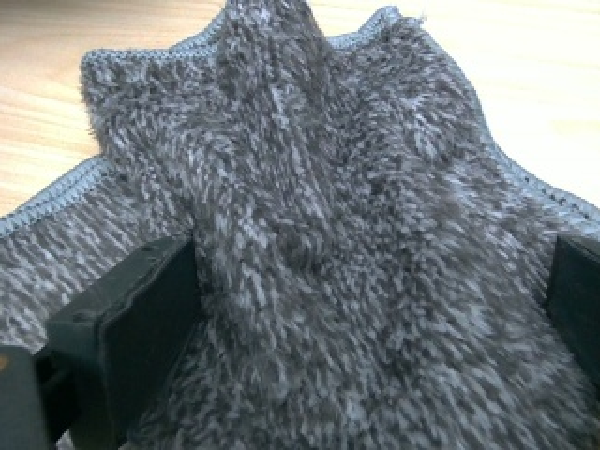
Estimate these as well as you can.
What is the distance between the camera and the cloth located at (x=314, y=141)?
roughly 0.093 metres
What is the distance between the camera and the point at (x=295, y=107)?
roughly 0.096 metres
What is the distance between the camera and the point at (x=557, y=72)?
roughly 0.147 metres
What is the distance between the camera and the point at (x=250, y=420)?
roughly 0.073 metres
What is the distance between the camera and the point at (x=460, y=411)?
roughly 0.071 metres
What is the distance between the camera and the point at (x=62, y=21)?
roughly 0.182 metres
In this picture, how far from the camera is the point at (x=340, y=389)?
roughly 0.080 metres
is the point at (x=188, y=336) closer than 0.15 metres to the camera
yes
